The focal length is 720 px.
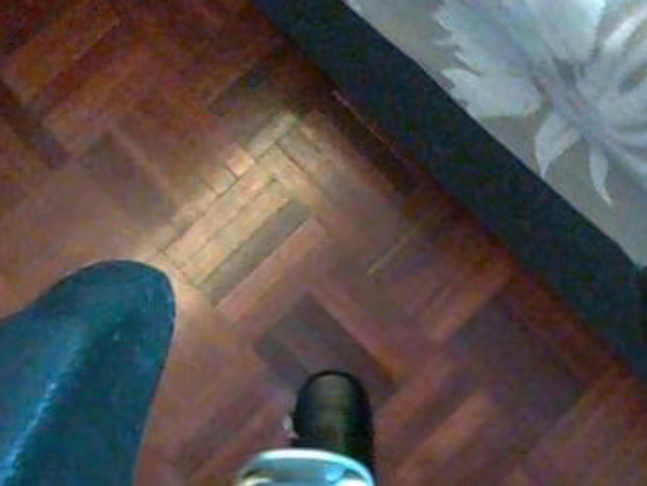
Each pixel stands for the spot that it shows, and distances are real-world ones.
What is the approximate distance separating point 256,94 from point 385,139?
5.29 inches

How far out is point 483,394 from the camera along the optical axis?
67.0 cm

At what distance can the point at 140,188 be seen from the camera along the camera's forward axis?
71.8 cm

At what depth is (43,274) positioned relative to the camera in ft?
2.348

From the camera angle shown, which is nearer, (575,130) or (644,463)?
(575,130)

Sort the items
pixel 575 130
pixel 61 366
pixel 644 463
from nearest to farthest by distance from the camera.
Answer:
pixel 61 366, pixel 575 130, pixel 644 463

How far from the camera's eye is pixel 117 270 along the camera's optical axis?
0.096m

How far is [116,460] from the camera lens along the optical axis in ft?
0.279

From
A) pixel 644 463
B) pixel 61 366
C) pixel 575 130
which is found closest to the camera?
pixel 61 366

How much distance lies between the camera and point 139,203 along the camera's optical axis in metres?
0.716

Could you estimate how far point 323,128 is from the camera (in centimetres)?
70.9

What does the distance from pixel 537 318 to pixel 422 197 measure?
0.160 metres

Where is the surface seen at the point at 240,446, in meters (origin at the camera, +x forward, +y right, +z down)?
(0.686, -0.077, 0.191)

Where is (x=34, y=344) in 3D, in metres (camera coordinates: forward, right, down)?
(0.074, -0.028, 0.010)

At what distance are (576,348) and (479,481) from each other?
0.512 feet

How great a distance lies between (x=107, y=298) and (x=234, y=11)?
68.5 centimetres

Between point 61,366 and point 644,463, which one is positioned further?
point 644,463

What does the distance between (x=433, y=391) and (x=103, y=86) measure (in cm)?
43.8

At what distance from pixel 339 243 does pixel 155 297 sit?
601 millimetres

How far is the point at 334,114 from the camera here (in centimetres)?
70.9

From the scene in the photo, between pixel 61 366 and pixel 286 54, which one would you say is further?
pixel 286 54

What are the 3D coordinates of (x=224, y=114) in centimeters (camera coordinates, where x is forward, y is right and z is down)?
(71.9, -9.5, -12.5)

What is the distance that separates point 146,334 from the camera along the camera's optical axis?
94mm
